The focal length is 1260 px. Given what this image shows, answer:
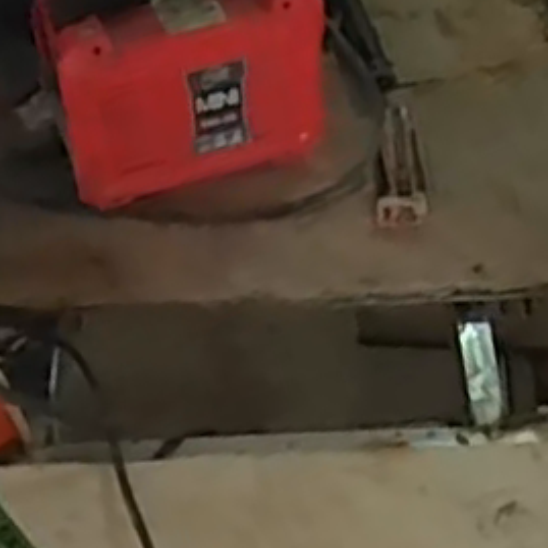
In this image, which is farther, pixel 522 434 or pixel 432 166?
pixel 432 166

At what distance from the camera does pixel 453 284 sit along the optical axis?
97.1 cm

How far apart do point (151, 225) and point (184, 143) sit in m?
0.071

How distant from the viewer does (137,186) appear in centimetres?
100.0

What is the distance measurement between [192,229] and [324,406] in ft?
2.997

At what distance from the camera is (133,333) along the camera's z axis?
1815 mm

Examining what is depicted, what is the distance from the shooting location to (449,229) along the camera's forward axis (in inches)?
39.66

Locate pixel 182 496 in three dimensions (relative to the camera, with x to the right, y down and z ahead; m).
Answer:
(-0.061, 0.149, 0.837)

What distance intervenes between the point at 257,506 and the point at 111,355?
1010 millimetres

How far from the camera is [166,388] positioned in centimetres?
183.8

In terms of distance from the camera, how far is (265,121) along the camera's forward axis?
1.027m

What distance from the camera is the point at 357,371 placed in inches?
75.18

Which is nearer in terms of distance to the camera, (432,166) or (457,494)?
(457,494)

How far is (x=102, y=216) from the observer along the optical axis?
3.342ft

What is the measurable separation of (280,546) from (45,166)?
0.413 metres

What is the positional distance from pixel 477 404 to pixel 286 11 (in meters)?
0.328

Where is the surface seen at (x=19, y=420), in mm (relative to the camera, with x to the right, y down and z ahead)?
(-183, 105, 889)

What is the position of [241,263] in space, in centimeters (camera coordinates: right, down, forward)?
(-2.6, -0.8, 99.8)

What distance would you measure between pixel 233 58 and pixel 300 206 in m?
0.136

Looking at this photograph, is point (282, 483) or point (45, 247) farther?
point (45, 247)

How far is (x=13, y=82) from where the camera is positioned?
43.02 inches
